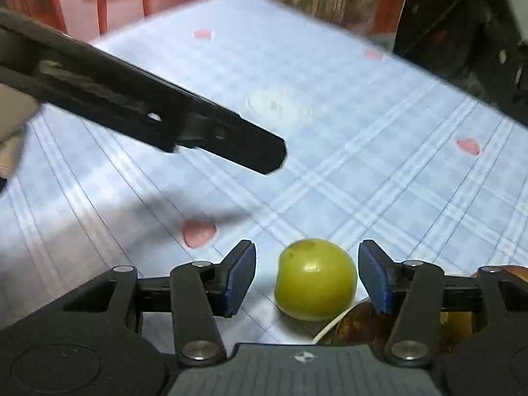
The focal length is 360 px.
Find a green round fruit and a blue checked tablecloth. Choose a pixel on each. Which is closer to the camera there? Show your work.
Green round fruit: at (315, 279), depth ≈ 15.1 cm
Blue checked tablecloth: at (403, 155), depth ≈ 29.5 cm
Comparison: 15.1 < 29.5
Answer: green round fruit
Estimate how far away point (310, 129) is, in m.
0.311
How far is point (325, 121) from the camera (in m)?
0.320
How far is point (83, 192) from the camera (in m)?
0.244
